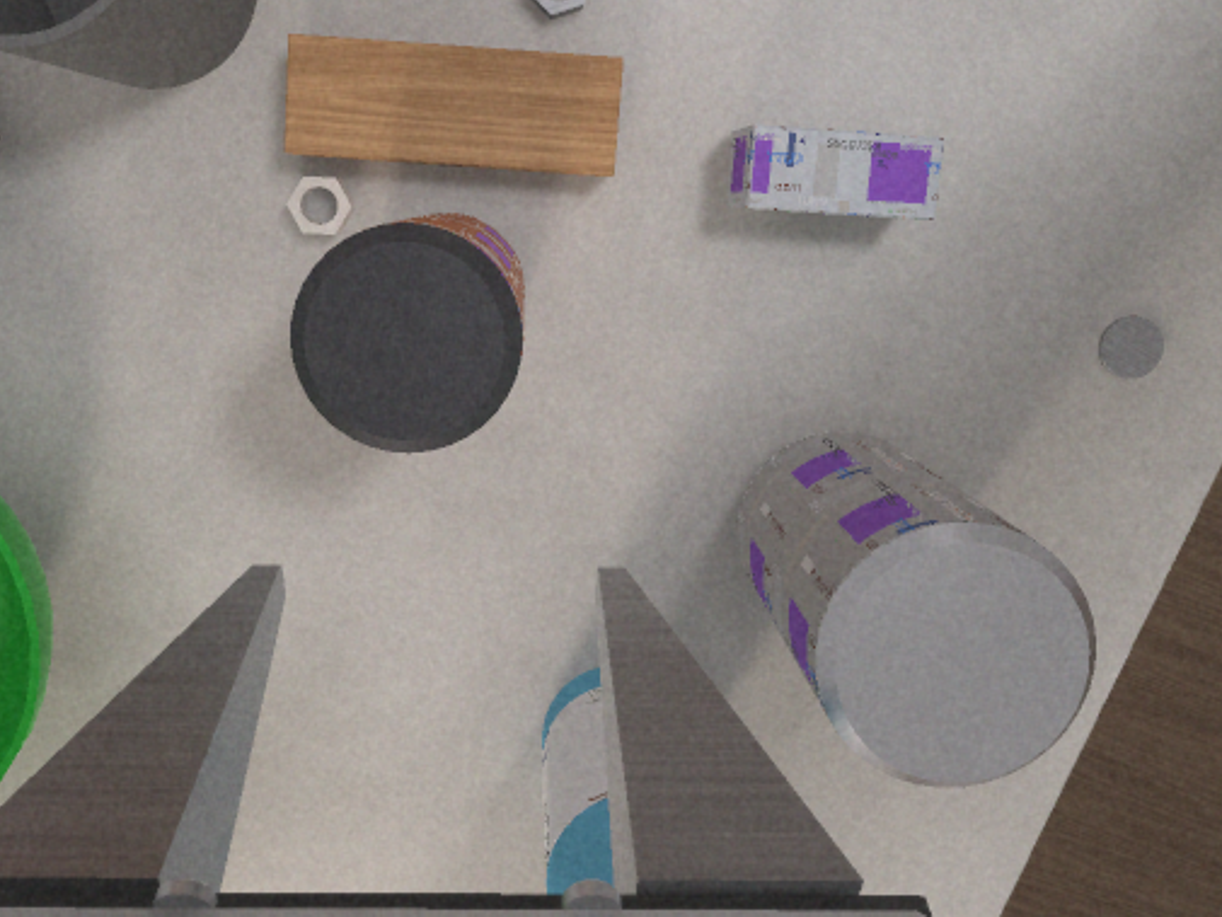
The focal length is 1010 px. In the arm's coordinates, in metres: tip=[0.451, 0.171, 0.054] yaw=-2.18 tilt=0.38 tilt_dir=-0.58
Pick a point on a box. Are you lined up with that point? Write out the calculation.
Box: at (833, 172)
Where the gripper would land: (474, 429)
Error right in the image ~ 0.108 m
Error up in the image ~ 0.062 m
Image right, in the arm's axes = (cos(yaw), sin(yaw)) = (cos(-2.18), sin(-2.18)) = (-0.572, -0.820)
Image up, in the arm's axes = (-sin(yaw), cos(yaw)) = (0.820, -0.572)
Move = error right * image right + error up * image up = 0.108 * (-0.572, -0.820) + 0.062 * (0.820, -0.572) = (-0.011, -0.124) m
Target = tip + move = (0.451, 0.171) + (-0.011, -0.124) = (0.440, 0.047) m
Distance to move = sqrt((-0.011)**2 + (-0.124)**2) = 0.124 m
Lined up (within 0.02 m)? 0.124 >= 0.02, so no
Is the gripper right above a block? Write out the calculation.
Block: at (453, 105)
Where the gripper would land: (474, 429)
Error right in the image ~ -0.013 m
Error up in the image ~ 0.081 m
Image right, in the arm's axes = (cos(yaw), sin(yaw)) = (cos(-2.18), sin(-2.18)) = (-0.572, -0.820)
Image up, in the arm's axes = (-sin(yaw), cos(yaw)) = (0.820, -0.572)
Move = error right * image right + error up * image up = -0.013 * (-0.572, -0.820) + 0.081 * (0.820, -0.572) = (0.074, -0.036) m
Target = tip + move = (0.451, 0.171) + (0.074, -0.036) = (0.525, 0.135) m
Distance to move = sqrt(0.074**2 + (-0.036)**2) = 0.082 m
Lined up (within 0.02 m)? 0.082 >= 0.02, so no
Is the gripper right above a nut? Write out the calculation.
Nut: at (306, 216)
Where the gripper would land: (474, 429)
Error right in the image ~ -0.065 m
Error up in the image ~ 0.045 m
Image right, in the arm's axes = (cos(yaw), sin(yaw)) = (cos(-2.18), sin(-2.18)) = (-0.572, -0.820)
Image up, in the arm's axes = (-sin(yaw), cos(yaw)) = (0.820, -0.572)
Move = error right * image right + error up * image up = -0.065 * (-0.572, -0.820) + 0.045 * (0.820, -0.572) = (0.074, 0.028) m
Target = tip + move = (0.451, 0.171) + (0.074, 0.028) = (0.525, 0.199) m
Distance to move = sqrt(0.074**2 + 0.028**2) = 0.079 m
Lined up (within 0.02 m)? 0.079 >= 0.02, so no
